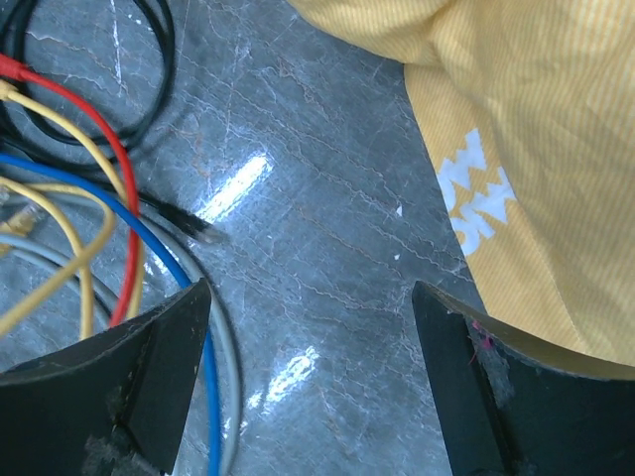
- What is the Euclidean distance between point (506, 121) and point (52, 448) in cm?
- 17.7 centimetres
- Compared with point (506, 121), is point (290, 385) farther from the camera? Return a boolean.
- true
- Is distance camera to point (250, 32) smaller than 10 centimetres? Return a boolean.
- false
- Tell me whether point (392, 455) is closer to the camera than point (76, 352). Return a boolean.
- false
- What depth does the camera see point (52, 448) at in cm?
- 6.2 centimetres
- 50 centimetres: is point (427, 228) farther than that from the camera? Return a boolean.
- false
